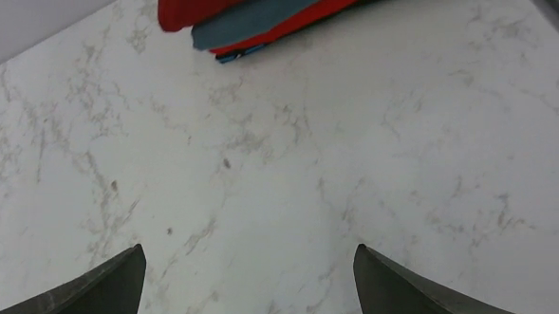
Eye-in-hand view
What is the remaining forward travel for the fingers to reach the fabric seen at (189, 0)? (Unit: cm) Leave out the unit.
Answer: 24.5
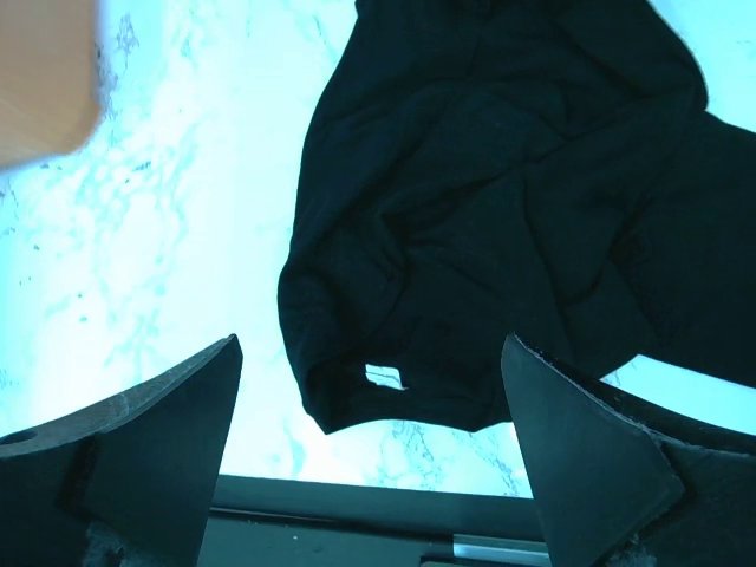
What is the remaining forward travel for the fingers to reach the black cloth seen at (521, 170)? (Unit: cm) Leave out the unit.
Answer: 22.4
